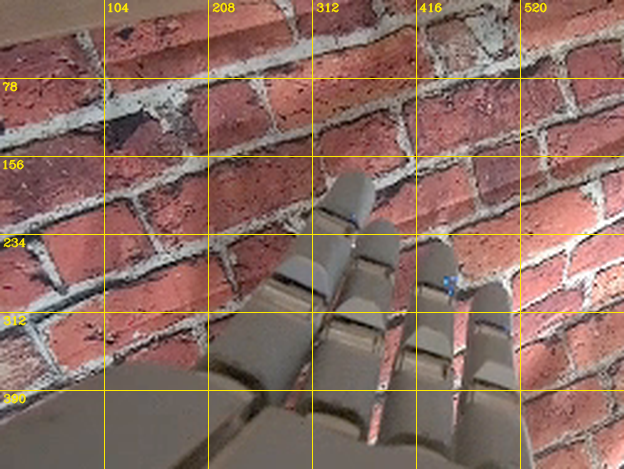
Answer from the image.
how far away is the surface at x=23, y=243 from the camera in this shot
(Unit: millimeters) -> 610
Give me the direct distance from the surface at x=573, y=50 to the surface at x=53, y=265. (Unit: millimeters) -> 591
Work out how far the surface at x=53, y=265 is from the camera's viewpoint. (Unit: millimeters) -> 623
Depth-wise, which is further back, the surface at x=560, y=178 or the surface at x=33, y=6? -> surface at x=560, y=178
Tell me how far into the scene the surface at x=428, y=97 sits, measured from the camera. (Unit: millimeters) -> 609
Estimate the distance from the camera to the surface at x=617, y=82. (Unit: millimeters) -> 621
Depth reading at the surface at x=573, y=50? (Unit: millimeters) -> 619
